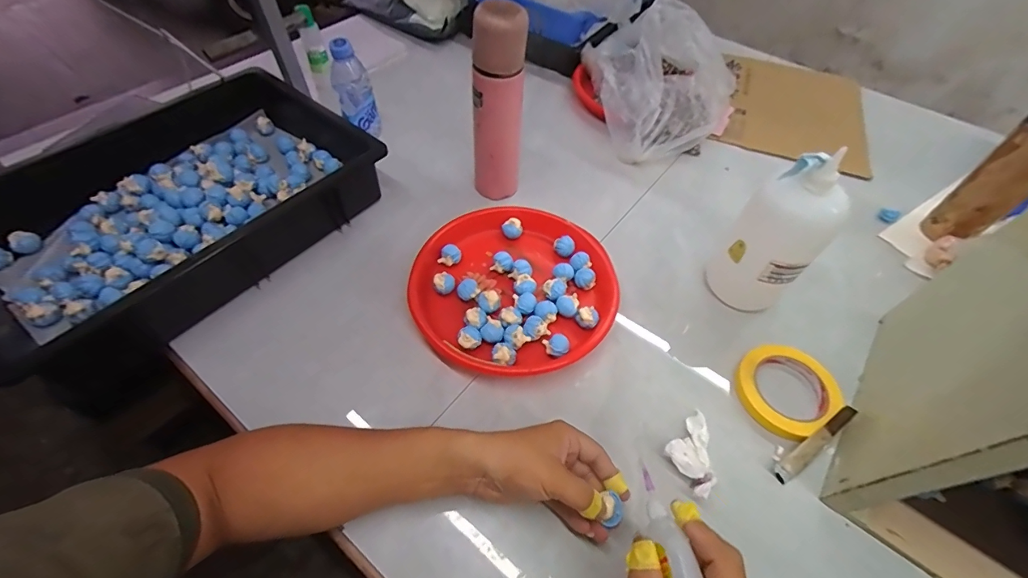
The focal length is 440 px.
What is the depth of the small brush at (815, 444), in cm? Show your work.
Edge pixels: (776, 478), (854, 408)
True span across the line of sight ≈ 10.9 cm
Span in pixels = √((854 − 776)² + (478 − 408)²) = 105 px
Distance = focal length × true span ÷ span in pixels = 440 × 10.9 ÷ 105 = 45.7 cm
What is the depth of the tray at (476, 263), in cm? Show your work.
Edge pixels: (406, 291), (620, 291)
True span across the line of sight ≈ 27.3 cm
Span in pixels = 620 − 406 = 214 px
Distance = focal length × true span ÷ span in pixels = 440 × 27.3 ÷ 214 = 56.1 cm
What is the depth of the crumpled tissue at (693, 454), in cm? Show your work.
Edge pixels: (669, 441), (709, 495)
True span across the line of sight ≈ 6.9 cm
Span in pixels = √((709 − 669)² + (495 − 441)²) = 67 px
Distance = focal length × true span ÷ span in pixels = 440 × 6.9 ÷ 67 = 45.3 cm
